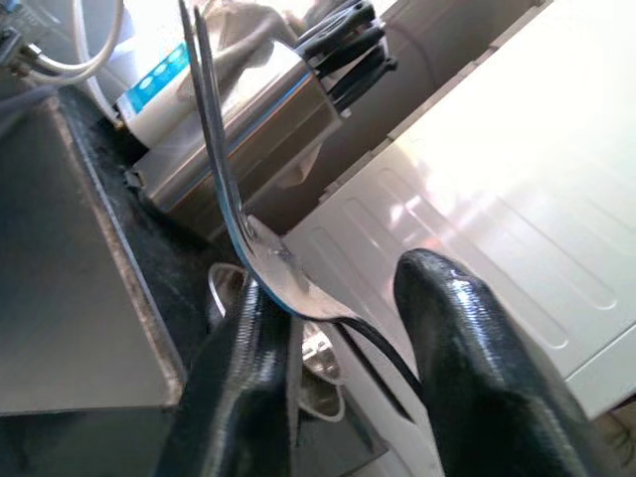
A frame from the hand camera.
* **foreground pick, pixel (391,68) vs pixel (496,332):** Pixel (496,332)
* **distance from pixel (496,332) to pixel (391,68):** 48.4 centimetres
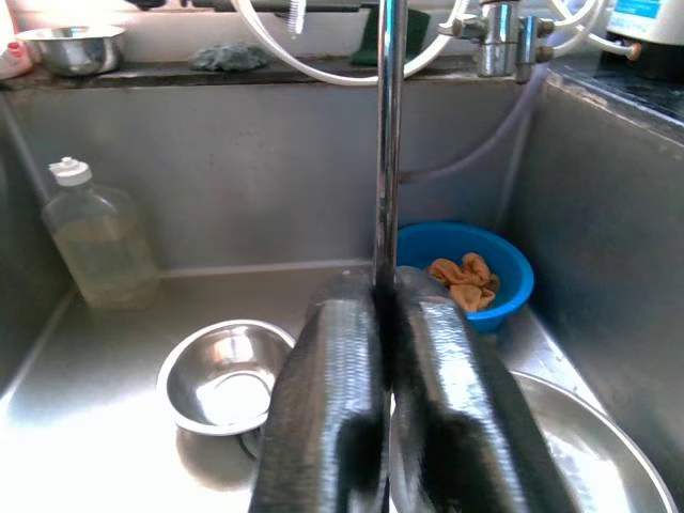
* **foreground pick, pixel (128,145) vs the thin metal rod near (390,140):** The thin metal rod near (390,140)
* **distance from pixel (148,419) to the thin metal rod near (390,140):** 37.7 centimetres
